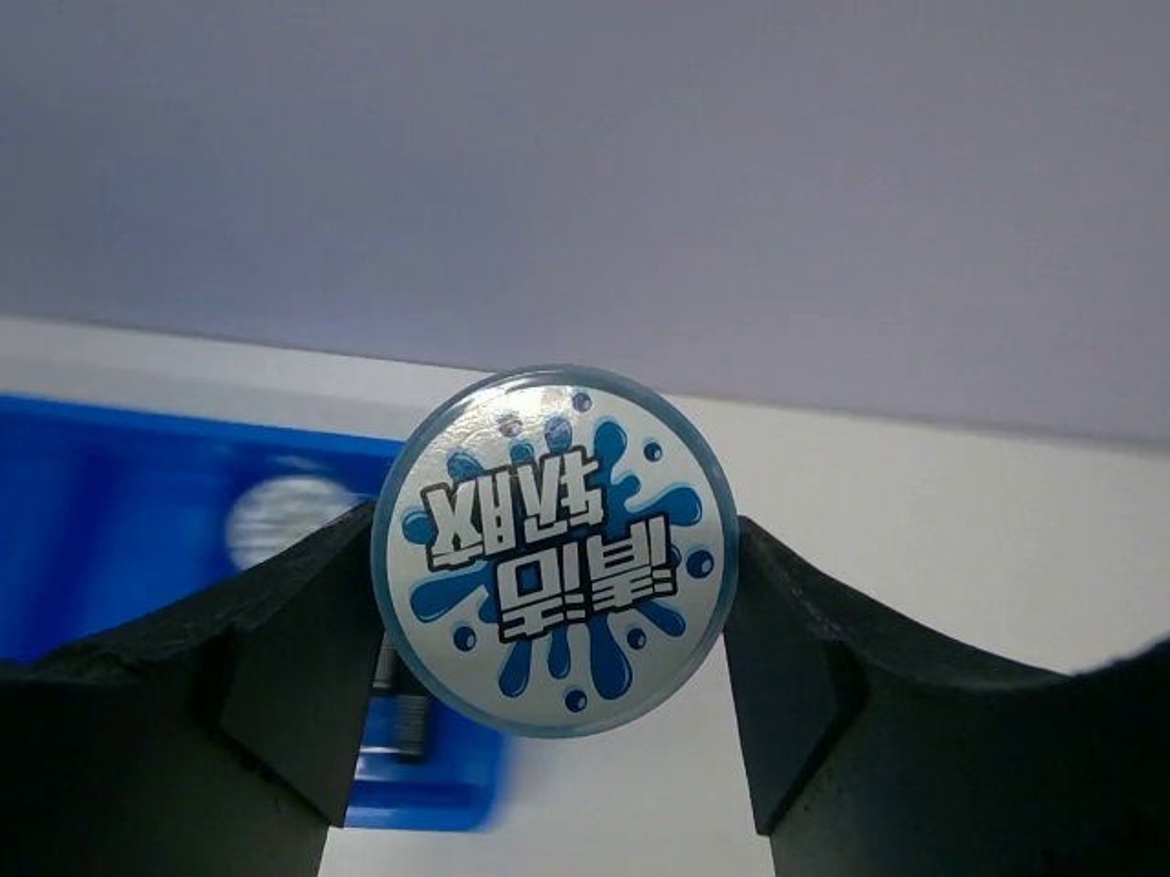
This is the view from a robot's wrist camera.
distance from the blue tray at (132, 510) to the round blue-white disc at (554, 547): 42.4 cm
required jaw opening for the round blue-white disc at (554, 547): 5.9 cm
